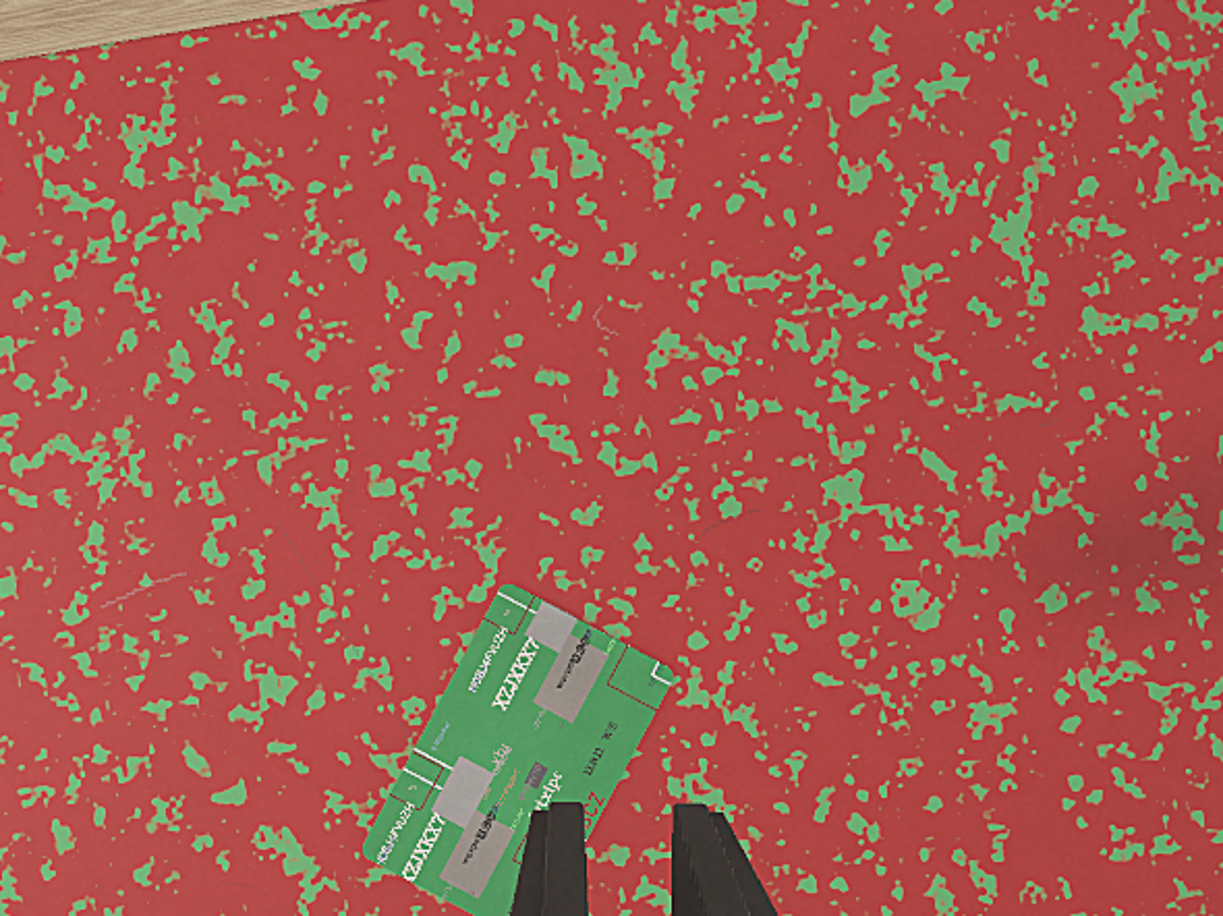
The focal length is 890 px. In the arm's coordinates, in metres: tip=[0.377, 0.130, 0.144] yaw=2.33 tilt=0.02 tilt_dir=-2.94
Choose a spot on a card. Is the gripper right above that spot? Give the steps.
Card: at (515, 751)
Spot straight below the gripper: (599, 704)
Error right in the image ≈ -0.023 m
Error up in the image ≈ -0.013 m
Image right, in the arm's axes = (cos(yaw), sin(yaw)) = (cos(2.33), sin(2.33)) = (-0.688, 0.725)
Image up, in the arm's axes = (-sin(yaw), cos(yaw)) = (-0.725, -0.688)
Move = error right × image right + error up × image up = -0.023 × (-0.688, 0.725) + (-0.013) × (-0.725, -0.688) = (0.025, -0.008) m
Goal = tip + move = (0.377, 0.130) + (0.025, -0.008) = (0.402, 0.122) m
Distance to move = √(0.025² + (-0.008)²) = 0.026 m
Lined up (within 0.02 m)? 0.026 ≥ 0.02, so no
